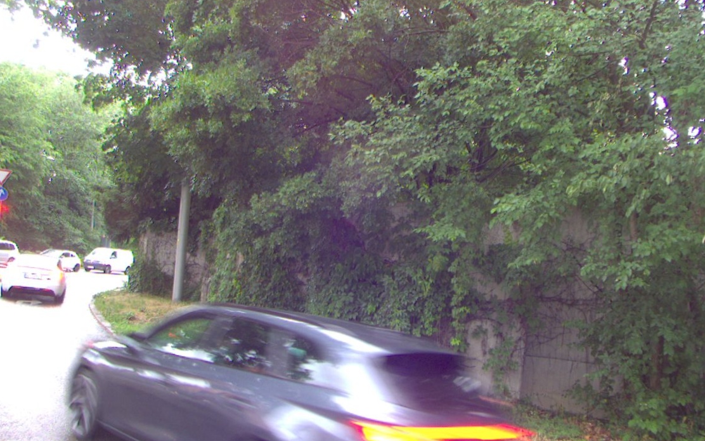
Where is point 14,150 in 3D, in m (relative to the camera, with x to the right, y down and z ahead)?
(-29.78, -5.87, 56.32)

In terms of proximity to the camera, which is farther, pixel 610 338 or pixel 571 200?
pixel 610 338

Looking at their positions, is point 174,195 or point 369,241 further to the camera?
point 174,195

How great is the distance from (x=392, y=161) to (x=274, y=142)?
2841 millimetres

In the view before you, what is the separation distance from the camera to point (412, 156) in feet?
23.9

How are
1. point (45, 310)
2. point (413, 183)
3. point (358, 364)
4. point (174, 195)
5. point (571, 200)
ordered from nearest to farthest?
1. point (358, 364)
2. point (571, 200)
3. point (413, 183)
4. point (45, 310)
5. point (174, 195)

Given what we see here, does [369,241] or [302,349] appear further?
[369,241]

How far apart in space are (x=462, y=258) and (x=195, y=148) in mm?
4881

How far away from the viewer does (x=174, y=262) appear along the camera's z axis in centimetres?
2504

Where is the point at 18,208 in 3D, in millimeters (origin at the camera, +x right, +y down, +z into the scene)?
(-32107, -1056, 60743)

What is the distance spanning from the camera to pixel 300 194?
28.3 feet

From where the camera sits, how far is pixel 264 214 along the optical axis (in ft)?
30.1

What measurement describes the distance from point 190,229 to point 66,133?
4575cm

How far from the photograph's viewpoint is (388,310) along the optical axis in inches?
364

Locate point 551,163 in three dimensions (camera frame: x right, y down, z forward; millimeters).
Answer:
(1843, -498, 5891)

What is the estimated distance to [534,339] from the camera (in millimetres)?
10022

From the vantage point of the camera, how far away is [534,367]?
9.99 meters

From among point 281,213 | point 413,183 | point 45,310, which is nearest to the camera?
point 413,183

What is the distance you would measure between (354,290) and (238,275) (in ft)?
15.5

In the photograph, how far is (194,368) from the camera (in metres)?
4.51

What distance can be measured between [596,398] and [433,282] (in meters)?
3.37

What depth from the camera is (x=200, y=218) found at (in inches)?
1003

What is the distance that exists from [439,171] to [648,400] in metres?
3.83
